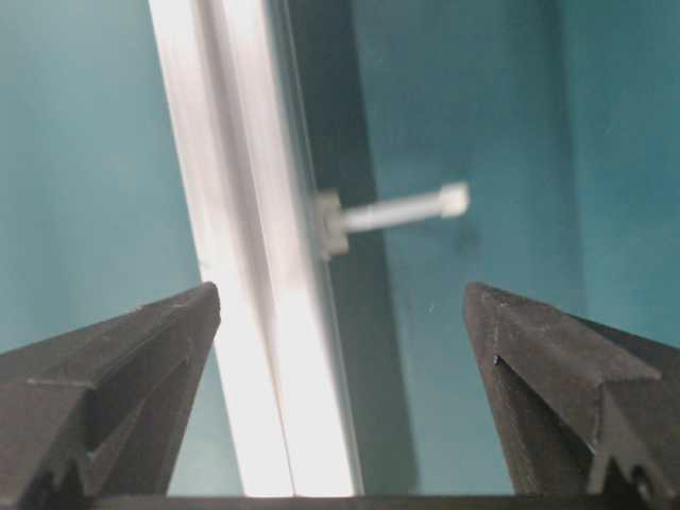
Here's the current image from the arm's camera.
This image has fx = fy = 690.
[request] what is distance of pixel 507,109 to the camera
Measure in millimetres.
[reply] About 233 millimetres.
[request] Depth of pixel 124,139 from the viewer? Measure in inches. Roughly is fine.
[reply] About 9 inches.
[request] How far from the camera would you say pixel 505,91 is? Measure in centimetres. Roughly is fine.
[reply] About 23 centimetres.
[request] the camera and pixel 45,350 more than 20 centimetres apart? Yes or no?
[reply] No.
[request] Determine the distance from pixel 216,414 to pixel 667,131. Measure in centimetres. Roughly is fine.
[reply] About 19 centimetres.
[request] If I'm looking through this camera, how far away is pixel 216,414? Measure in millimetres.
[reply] About 259 millimetres.
